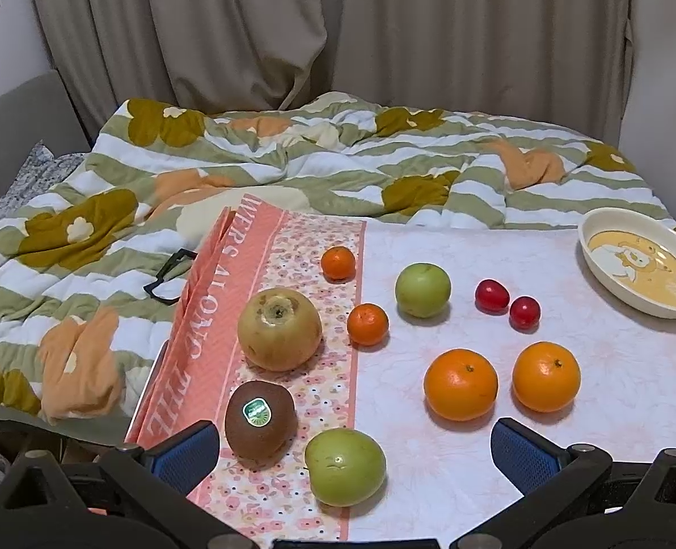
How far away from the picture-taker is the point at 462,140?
113.9 centimetres

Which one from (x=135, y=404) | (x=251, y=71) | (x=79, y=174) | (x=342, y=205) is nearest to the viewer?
(x=135, y=404)

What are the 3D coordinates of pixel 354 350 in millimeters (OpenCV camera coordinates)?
(14, 69, 376)

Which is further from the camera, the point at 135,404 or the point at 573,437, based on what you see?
the point at 135,404

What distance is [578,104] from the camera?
1.376m

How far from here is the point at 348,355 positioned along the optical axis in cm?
37.2

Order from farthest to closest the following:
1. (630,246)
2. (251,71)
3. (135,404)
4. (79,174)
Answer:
1. (251,71)
2. (79,174)
3. (135,404)
4. (630,246)

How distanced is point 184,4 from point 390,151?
2.921 feet

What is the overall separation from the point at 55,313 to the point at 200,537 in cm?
87.9

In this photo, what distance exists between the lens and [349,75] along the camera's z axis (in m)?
1.420

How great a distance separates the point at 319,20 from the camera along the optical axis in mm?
1199

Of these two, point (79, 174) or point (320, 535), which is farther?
point (79, 174)

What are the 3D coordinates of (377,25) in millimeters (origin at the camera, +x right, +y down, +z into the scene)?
(128, -879, 1292)

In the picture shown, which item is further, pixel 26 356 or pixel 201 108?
pixel 201 108

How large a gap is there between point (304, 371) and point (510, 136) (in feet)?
3.693

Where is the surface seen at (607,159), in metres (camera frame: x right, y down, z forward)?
(0.800, -0.375, 1.062)

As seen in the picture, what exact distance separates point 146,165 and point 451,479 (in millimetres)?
1077

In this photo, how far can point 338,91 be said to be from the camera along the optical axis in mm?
1459

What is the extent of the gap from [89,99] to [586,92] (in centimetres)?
191.4

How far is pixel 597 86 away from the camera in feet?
4.216

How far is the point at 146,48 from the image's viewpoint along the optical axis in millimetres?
1278

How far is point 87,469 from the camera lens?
8.3 centimetres

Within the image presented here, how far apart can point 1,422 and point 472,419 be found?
1.086 metres
